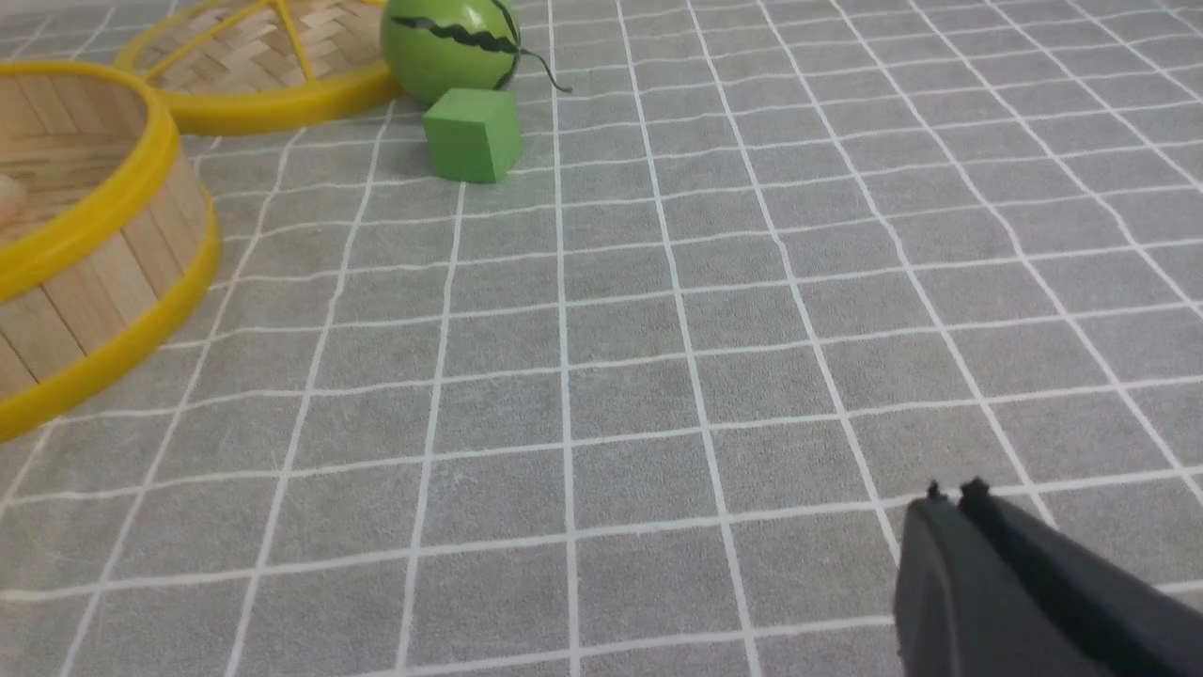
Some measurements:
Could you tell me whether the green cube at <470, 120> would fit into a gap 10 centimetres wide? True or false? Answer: true
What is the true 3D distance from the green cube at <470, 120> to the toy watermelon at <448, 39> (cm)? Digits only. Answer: 7.0
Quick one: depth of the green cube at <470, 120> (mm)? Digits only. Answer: 417
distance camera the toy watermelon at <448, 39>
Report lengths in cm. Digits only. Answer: 45.7
